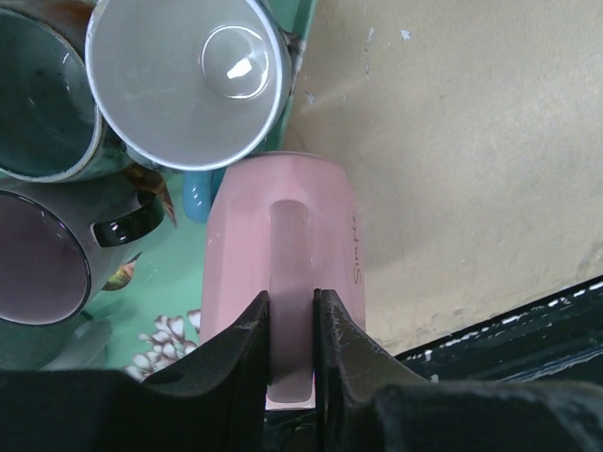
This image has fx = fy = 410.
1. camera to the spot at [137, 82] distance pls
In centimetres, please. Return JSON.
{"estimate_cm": 18.9}
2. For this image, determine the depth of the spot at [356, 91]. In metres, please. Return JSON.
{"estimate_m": 0.267}
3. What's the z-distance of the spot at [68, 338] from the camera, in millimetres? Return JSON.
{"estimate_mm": 316}
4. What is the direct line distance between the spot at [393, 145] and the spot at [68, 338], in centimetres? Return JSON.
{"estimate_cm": 28.3}
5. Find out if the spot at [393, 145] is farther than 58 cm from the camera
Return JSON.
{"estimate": false}
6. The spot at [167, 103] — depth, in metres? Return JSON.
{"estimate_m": 0.200}
